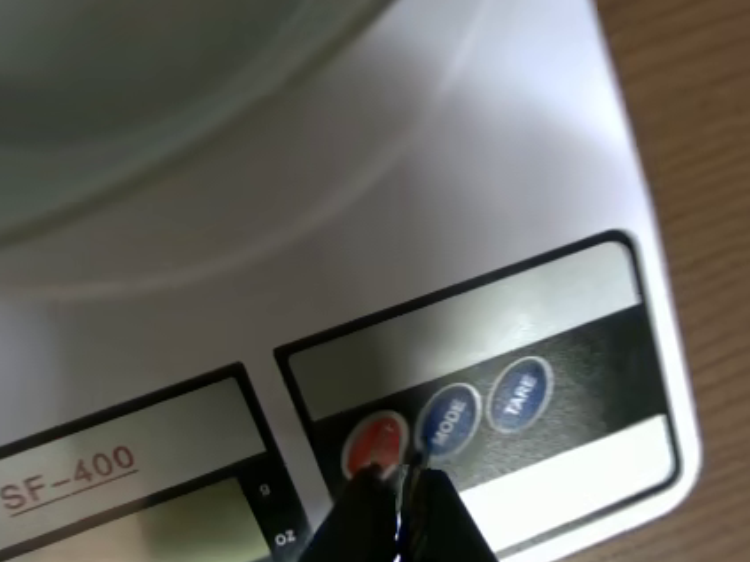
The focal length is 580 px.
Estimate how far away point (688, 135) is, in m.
0.129
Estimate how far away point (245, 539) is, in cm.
10.5
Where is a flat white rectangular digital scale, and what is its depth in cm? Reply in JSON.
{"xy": [64, 353], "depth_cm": 9.4}
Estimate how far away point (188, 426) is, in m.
0.099
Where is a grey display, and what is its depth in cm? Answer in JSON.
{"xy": [98, 550], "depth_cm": 10.1}
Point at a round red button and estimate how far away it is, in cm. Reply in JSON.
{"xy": [371, 445], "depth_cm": 10.6}
